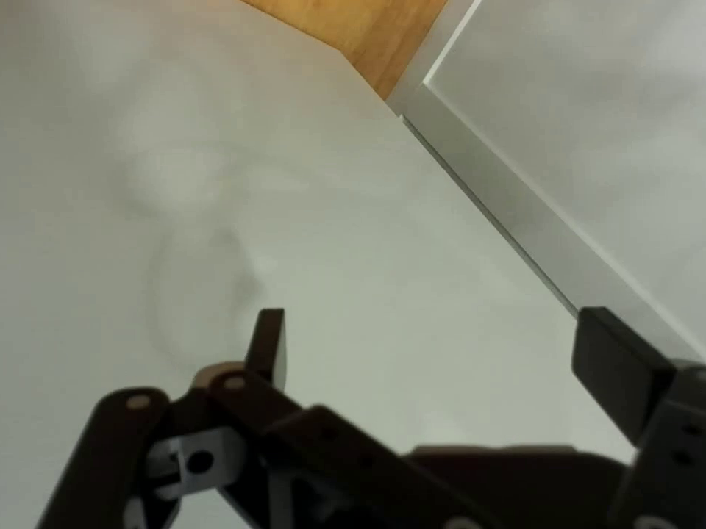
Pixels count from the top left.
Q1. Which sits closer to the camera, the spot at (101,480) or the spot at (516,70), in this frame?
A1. The spot at (101,480)

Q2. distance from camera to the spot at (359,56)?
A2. 1219mm

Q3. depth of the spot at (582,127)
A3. 933mm

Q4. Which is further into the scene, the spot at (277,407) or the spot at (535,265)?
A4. The spot at (535,265)

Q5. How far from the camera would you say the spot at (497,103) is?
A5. 1071mm

